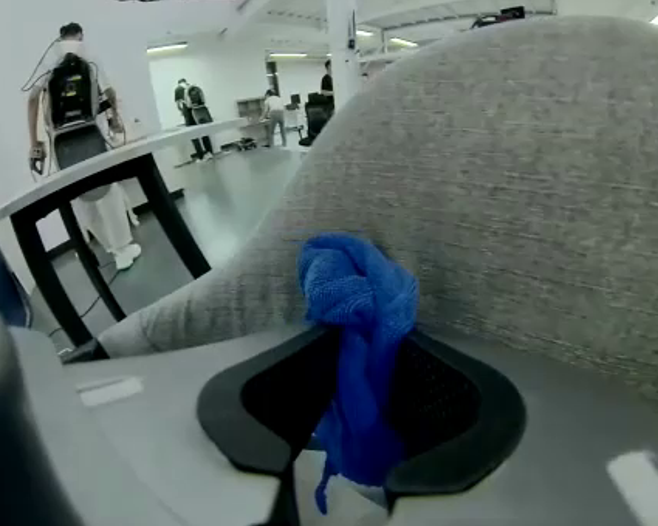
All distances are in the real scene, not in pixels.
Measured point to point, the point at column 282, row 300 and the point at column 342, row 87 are 2.67 metres apart.
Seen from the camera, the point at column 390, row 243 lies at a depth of 0.10 metres.
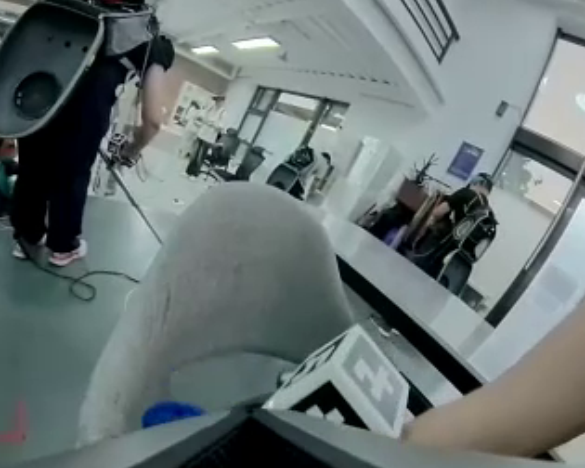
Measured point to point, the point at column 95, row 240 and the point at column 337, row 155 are 3.38 metres apart.
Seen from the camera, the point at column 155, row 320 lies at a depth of 0.25 metres.
